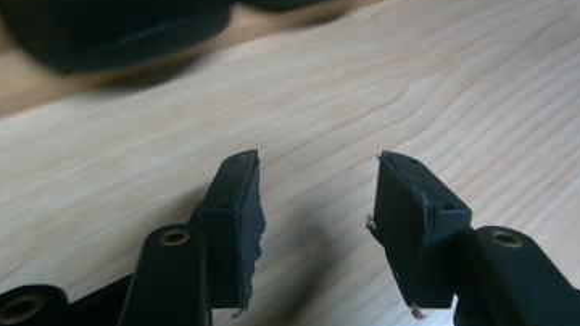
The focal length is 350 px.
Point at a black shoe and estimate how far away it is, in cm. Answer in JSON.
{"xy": [91, 21], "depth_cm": 10.7}
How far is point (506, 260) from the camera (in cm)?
6.2
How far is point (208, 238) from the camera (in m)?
0.071
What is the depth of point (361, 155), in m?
0.142
